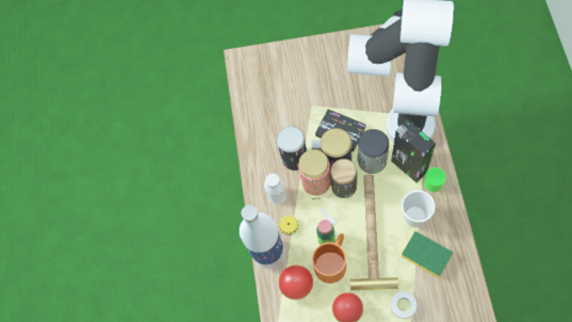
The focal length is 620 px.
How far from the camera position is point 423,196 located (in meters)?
1.425

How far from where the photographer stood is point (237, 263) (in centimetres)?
231.3

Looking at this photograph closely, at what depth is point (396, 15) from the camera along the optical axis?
1542mm

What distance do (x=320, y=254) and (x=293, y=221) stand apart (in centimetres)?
10.4

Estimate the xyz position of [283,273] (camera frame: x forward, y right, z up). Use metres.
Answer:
(1.389, -0.004, -0.250)

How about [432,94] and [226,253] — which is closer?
[432,94]

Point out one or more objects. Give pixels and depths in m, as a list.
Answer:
- bottle (325, 231): 1.369 m
- can (373, 150): 1.432 m
- jar (314, 172): 1.405 m

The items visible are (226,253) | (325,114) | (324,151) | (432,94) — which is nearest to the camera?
(432,94)

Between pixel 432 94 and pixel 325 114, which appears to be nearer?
pixel 432 94

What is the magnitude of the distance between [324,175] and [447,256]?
1.119 feet

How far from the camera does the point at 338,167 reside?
1.426 metres

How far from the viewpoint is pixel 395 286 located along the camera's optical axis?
4.560 feet

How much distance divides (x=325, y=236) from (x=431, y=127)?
0.396 meters

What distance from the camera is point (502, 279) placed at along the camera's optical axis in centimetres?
218.6

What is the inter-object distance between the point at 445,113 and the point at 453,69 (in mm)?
209

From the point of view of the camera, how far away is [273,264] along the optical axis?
1.436 metres

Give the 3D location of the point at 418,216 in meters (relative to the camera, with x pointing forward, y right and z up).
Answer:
(1.467, 0.317, -0.134)

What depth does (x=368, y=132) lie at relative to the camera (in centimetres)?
145.1
